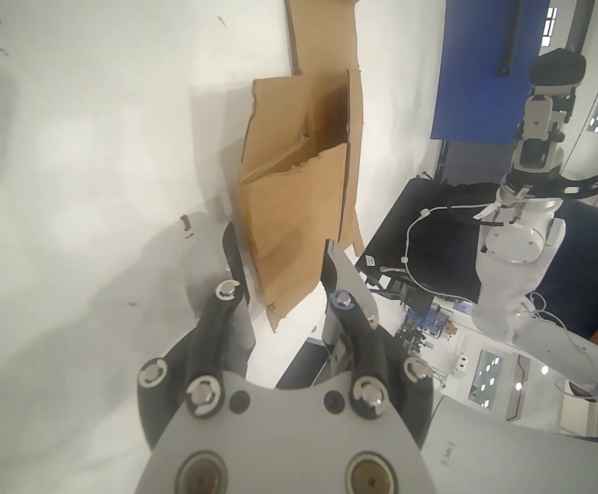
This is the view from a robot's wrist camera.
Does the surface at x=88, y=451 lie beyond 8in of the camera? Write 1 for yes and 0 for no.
0

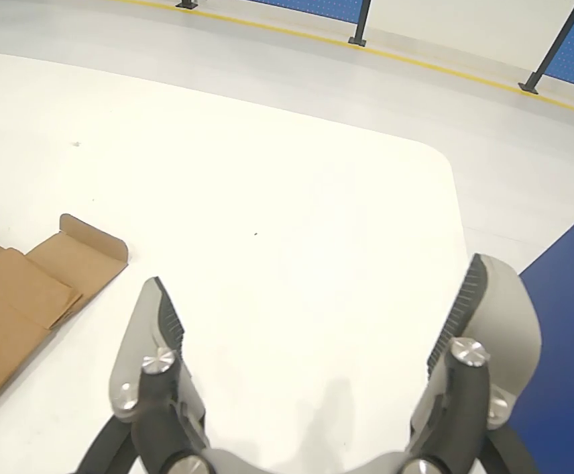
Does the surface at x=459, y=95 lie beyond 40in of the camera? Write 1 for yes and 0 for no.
1

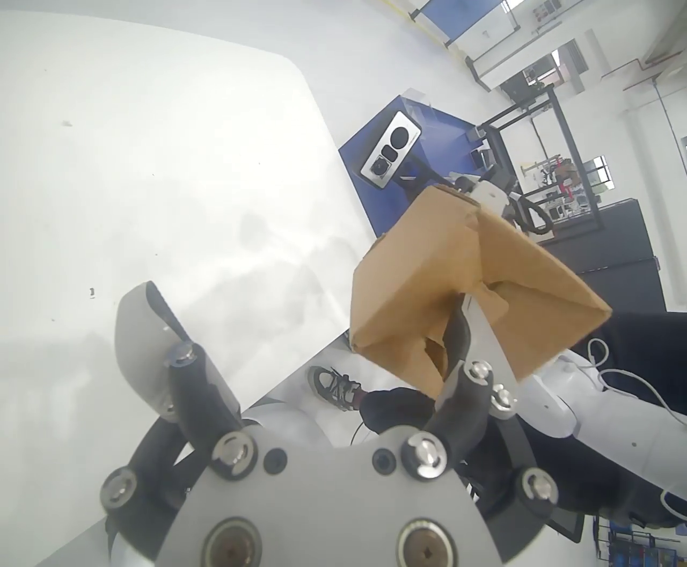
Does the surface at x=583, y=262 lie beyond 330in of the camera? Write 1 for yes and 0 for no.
0

